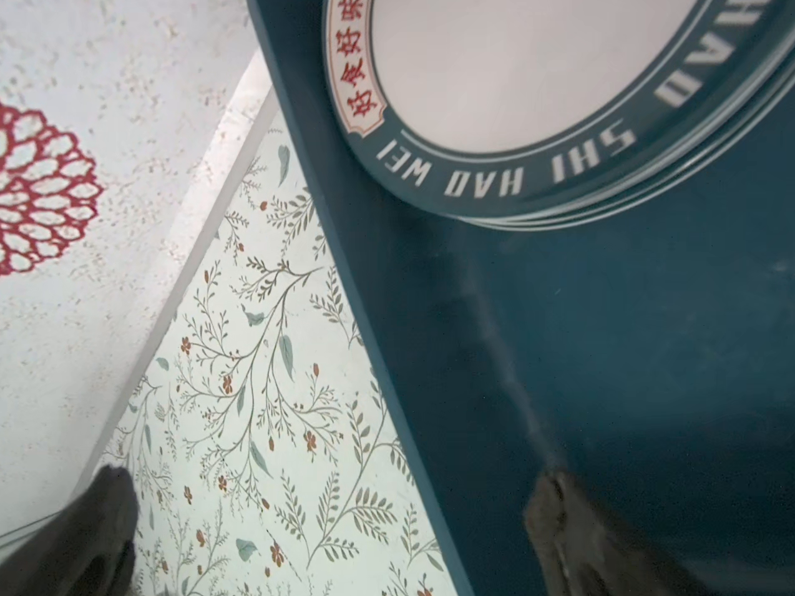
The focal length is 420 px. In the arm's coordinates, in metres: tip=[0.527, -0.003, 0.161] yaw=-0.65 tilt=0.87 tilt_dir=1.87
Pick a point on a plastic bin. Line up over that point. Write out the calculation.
Plastic bin: at (715, 335)
Where the gripper would land: (541, 371)
Offset right in the image ≈ 0.059 m
Offset up in the image ≈ 0.023 m
Image right, in the arm's axes = (cos(yaw), sin(yaw)) = (cos(-0.65), sin(-0.65)) = (0.796, -0.605)
Image up, in the arm's axes = (-sin(yaw), cos(yaw)) = (0.605, 0.796)
Move = offset right × image right + offset up × image up = 0.059 × (0.796, -0.605) + 0.023 × (0.605, 0.796) = (0.061, -0.017) m
Target = tip + move = (0.527, -0.003) + (0.061, -0.017) = (0.588, -0.020) m
Length of the move = √(0.061² + (-0.017)²) = 0.063 m
Lined up before the move (within 0.02 m)? 0.063 ≥ 0.02, so no
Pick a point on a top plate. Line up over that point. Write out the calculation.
Top plate: at (556, 36)
Where the gripper would land: (541, 371)
Offset right in the image ≈ 0.018 m
Offset up in the image ≈ 0.123 m
Image right, in the arm's axes = (cos(yaw), sin(yaw)) = (cos(-0.65), sin(-0.65)) = (0.796, -0.605)
Image up, in the arm's axes = (-sin(yaw), cos(yaw)) = (0.605, 0.796)
Move = offset right × image right + offset up × image up = 0.018 × (0.796, -0.605) + 0.123 × (0.605, 0.796) = (0.089, 0.087) m
Target = tip + move = (0.527, -0.003) + (0.089, 0.087) = (0.616, 0.084) m
Length of the move = √(0.089² + 0.087²) = 0.124 m
Lined up before the move (within 0.02 m)? 0.124 ≥ 0.02, so no
